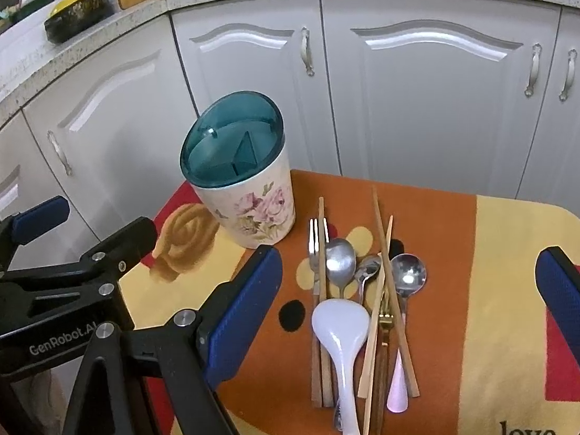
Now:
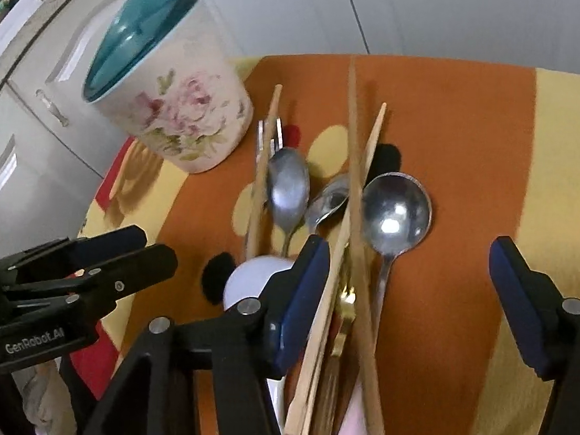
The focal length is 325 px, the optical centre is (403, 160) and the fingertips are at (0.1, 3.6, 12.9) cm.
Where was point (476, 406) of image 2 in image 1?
[462, 365]
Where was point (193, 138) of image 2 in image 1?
[268, 225]
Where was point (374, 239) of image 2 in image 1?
[399, 286]
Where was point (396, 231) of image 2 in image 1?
[411, 282]
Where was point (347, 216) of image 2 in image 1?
[380, 277]
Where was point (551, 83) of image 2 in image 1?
[485, 203]
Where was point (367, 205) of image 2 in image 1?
[394, 270]
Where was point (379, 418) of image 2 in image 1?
[413, 377]
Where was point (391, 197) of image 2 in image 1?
[407, 265]
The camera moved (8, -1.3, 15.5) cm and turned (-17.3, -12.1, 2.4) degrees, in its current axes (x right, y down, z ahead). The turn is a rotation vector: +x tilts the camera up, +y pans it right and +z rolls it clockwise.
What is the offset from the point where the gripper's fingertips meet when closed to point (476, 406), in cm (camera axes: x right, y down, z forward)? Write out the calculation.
Same point in image 1: (462, 365)
Lens distortion: large, but it has little effect on this depth
With the camera's turn undone = (462, 365) rotated by (17.3, 12.1, -2.4) degrees = (531, 251)
Disparity in y = 251 - 406 = -155 px
Pixels from centre = 251 - 160 = 91 px
Depth = (focal length * move down - pixels from centre * move ahead) / disparity = (325 * (-1.3) - 91 * 15.5) / (-155) = (-422.5 - 1410.5) / (-155) = -1833 / (-155) = 11.8 cm
Right of the camera ≈ 3.5 cm
Down from the camera ≈ 11.7 cm
From the fingertips = (right, down, depth) - fingertips = (3.5, 11.7, 11.8) - (0.1, 3.6, 12.9) = (3.4, 8.1, -1.1) cm
Between the fingers? no
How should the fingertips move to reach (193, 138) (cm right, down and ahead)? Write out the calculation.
Same point in image 1: (268, 225)
Lens distortion: too large to triangulate
Depth by eye ≈ 19.9 cm
Right of the camera ≈ -15.1 cm
Down from the camera ≈ -1.6 cm
From the fingertips = (right, down, depth) - fingertips = (-15.1, -1.6, 19.9) - (0.1, 3.6, 12.9) = (-15.2, -5.2, 7.0) cm
Between the fingers? no
